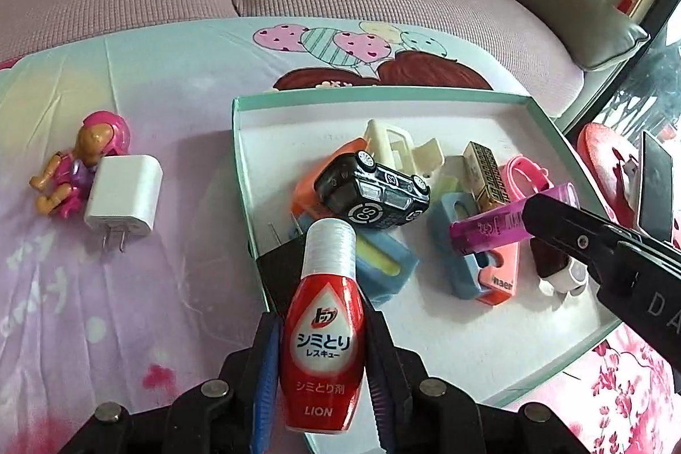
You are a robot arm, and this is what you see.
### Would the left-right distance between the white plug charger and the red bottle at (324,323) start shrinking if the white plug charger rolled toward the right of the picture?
yes

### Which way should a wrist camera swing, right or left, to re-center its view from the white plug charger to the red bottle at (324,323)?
right

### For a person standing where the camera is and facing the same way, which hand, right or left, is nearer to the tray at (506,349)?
right

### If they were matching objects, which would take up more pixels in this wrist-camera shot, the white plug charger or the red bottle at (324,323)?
the red bottle

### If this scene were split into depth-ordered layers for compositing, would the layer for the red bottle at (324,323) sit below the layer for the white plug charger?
no

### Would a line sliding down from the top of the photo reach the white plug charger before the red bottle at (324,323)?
yes

